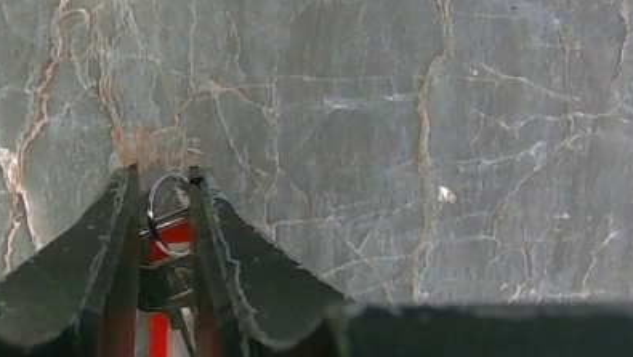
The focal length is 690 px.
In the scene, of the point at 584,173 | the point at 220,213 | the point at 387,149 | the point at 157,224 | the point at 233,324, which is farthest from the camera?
the point at 584,173

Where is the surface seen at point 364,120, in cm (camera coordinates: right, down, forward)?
(1.1, -1.4, 17.1)

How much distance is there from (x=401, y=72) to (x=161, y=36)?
59mm

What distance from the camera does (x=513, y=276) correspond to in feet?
0.622

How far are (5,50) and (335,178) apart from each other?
0.082m

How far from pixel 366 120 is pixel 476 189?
1.33 inches

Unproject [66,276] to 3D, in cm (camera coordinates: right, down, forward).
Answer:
(-3.2, 1.3, 8.7)

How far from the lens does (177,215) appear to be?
15.5 centimetres

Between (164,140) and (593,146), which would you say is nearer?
(164,140)

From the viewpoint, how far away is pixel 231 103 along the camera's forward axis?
159mm

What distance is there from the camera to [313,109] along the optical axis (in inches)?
6.55

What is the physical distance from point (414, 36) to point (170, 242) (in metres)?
0.077

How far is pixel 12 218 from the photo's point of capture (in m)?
0.143

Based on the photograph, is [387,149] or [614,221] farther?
[614,221]

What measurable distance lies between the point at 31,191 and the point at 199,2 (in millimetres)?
57

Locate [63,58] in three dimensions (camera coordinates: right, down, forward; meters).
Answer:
(-0.055, -0.026, 0.144)

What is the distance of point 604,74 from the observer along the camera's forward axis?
7.68 inches

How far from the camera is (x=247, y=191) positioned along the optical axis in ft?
0.532

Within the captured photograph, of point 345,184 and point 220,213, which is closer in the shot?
point 220,213

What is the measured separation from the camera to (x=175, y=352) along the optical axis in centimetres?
15.4

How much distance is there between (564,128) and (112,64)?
11.6 centimetres

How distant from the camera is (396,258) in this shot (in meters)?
0.177

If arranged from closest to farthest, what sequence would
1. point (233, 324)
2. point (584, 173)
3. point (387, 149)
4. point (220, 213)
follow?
point (233, 324), point (220, 213), point (387, 149), point (584, 173)
